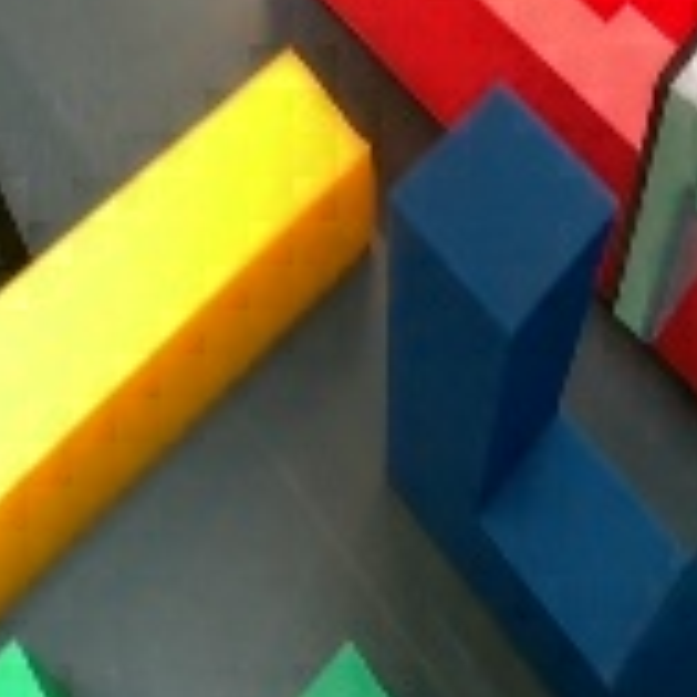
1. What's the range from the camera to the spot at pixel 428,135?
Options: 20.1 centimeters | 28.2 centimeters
28.2 centimeters
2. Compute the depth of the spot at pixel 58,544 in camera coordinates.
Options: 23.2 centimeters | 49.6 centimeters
23.2 centimeters
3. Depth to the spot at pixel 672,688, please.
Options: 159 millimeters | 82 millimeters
159 millimeters
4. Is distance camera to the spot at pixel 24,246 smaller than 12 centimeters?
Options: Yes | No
No
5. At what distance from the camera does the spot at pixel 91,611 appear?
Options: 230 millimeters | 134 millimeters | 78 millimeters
230 millimeters
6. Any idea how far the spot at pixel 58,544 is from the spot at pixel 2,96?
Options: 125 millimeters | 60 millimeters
125 millimeters
